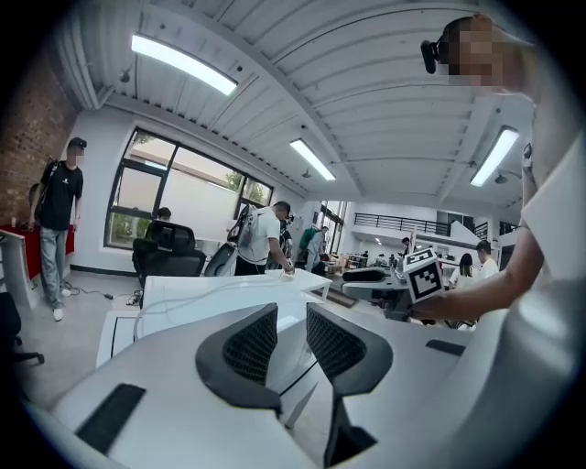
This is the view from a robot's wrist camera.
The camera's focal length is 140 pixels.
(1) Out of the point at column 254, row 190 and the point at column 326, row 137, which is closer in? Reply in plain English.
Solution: Between the point at column 254, row 190 and the point at column 326, row 137, the one closer to the camera is the point at column 326, row 137.
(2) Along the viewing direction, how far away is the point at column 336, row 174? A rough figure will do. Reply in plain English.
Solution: The camera is separated from the point at column 336, row 174 by 3.0 meters.
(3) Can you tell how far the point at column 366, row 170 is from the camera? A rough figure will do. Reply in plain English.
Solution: The point at column 366, row 170 lies at roughly 2.5 meters from the camera.
